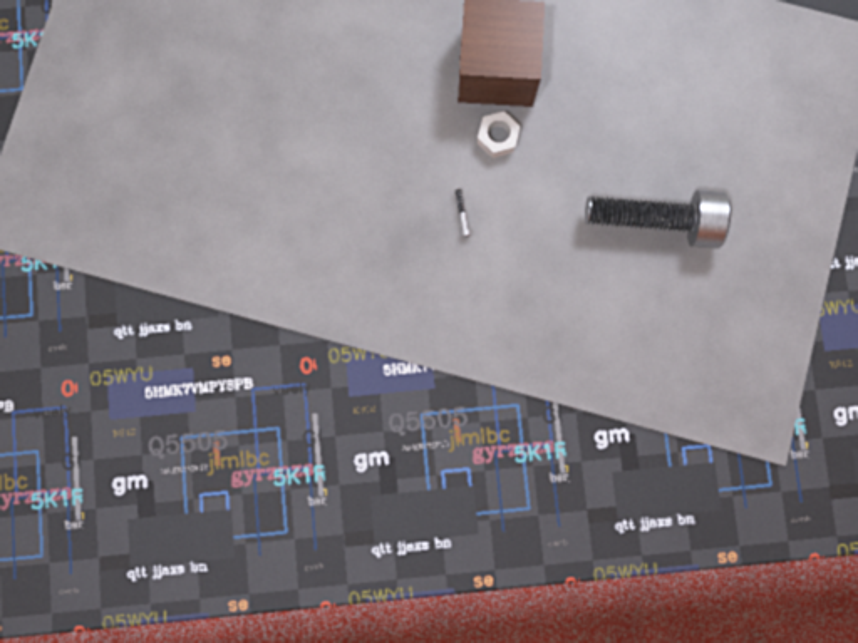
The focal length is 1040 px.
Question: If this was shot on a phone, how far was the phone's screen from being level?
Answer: 8°.

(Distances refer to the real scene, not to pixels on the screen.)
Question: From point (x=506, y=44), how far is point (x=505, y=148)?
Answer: 7 centimeters.

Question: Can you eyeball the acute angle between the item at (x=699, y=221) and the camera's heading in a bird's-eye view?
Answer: 84°.

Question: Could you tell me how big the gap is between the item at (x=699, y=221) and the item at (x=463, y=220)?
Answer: 8 centimeters.

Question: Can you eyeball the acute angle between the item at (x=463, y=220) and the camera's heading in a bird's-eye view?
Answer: 8°.

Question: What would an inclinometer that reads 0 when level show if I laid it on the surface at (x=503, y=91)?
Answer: 90°.

